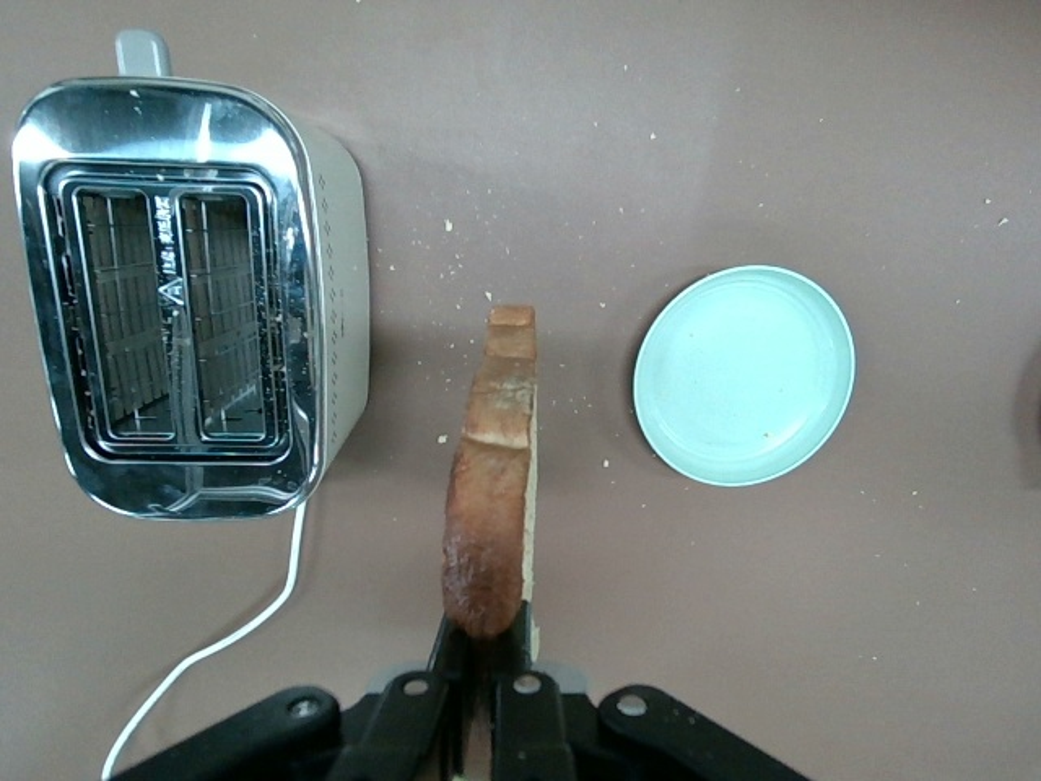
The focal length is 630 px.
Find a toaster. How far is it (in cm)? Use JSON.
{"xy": [192, 220], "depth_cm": 34.4}
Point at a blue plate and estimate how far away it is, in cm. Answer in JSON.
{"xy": [745, 365], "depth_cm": 56.4}
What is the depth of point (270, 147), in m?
0.325
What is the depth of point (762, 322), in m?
0.553
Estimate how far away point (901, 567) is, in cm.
64.3
